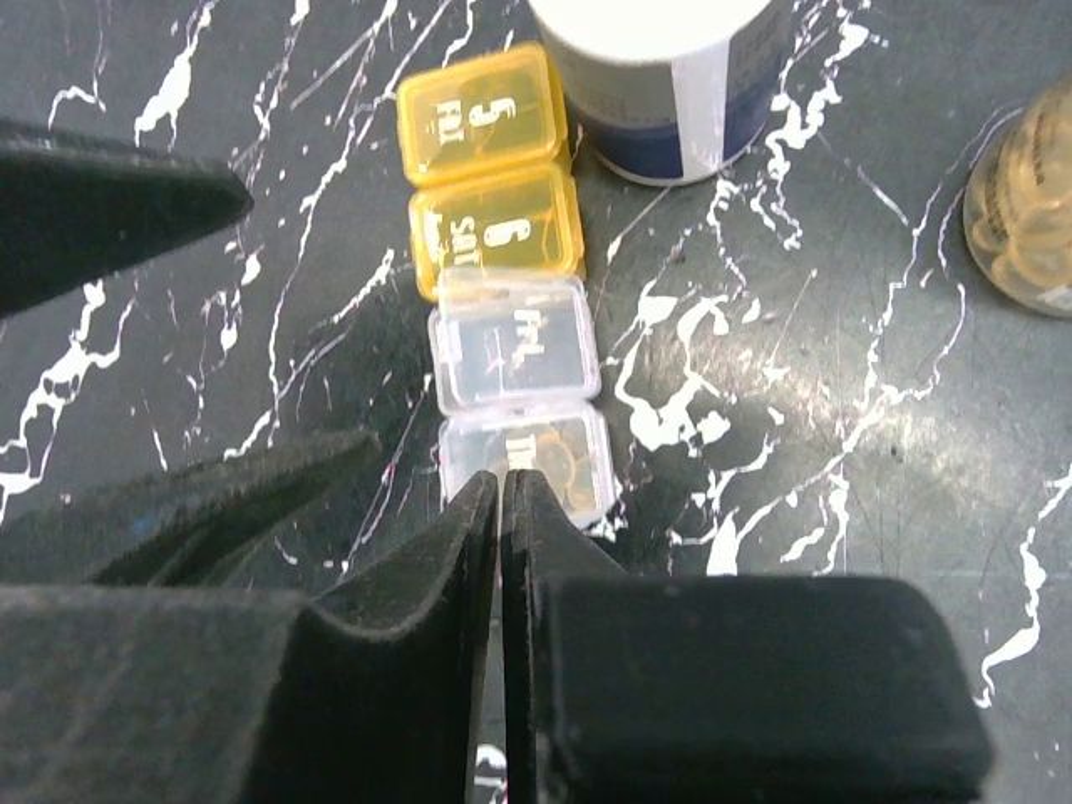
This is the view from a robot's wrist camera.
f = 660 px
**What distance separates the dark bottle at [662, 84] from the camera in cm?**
Roughly 11.9 cm

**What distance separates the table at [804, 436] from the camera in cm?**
Roughly 16.1 cm

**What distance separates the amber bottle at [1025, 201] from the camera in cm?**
Roughly 12.5 cm

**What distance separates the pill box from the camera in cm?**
Roughly 15.6 cm

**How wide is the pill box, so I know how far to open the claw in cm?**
Roughly 3.9 cm

